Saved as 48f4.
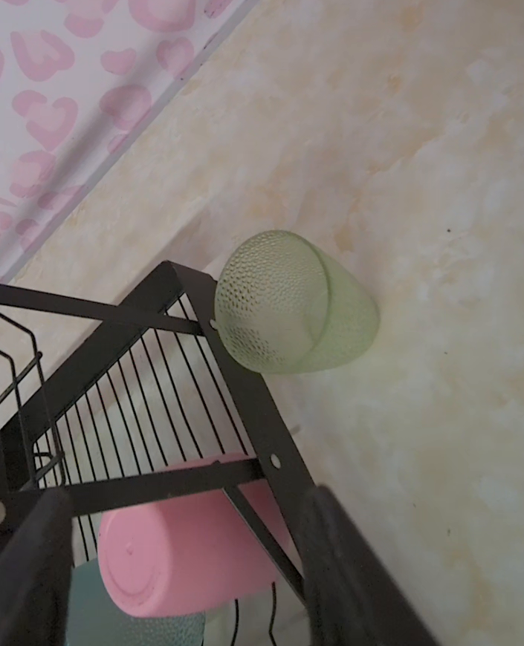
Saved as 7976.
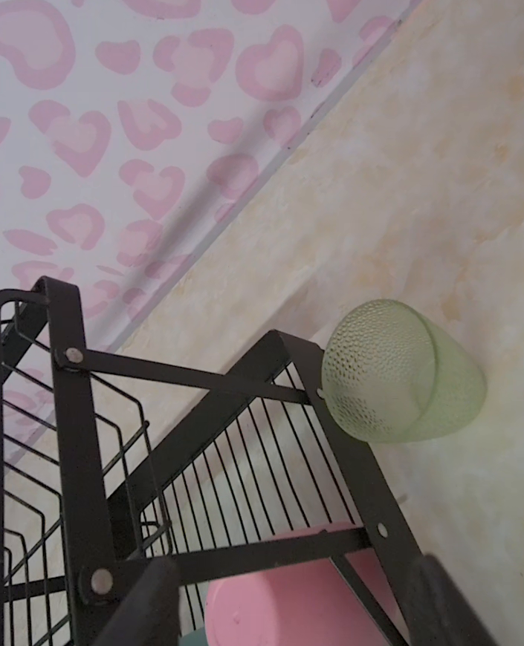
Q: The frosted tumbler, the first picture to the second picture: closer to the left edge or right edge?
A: right edge
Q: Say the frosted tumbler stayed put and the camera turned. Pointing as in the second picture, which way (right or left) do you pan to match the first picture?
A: right
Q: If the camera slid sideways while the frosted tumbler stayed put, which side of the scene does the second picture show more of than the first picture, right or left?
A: left
